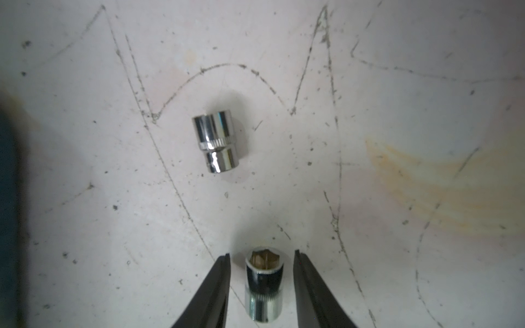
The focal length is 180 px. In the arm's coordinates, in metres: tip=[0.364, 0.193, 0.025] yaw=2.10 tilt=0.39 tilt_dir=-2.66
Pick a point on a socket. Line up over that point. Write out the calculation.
Socket: at (264, 286)
Going straight down, the gripper lands at: (260, 265)
Gap right in the image: about 0.001 m
Gap up in the image: about -0.004 m
Image right, in the arm's axes = (cos(yaw), sin(yaw)) = (cos(2.10), sin(2.10)) = (-0.505, 0.863)
Image up, in the arm's axes = (-sin(yaw), cos(yaw)) = (-0.863, -0.505)
Move = gap right * image right + gap up * image up = 0.001 * (-0.505, 0.863) + (-0.004) * (-0.863, -0.505) = (0.003, 0.003) m
Target = tip + move = (0.364, 0.193) + (0.003, 0.003) = (0.367, 0.196) m
Length of the move = sqrt(0.003^2 + 0.003^2) = 0.004 m
Lined up before moving (within 0.02 m)? 0.004 < 0.02, so yes
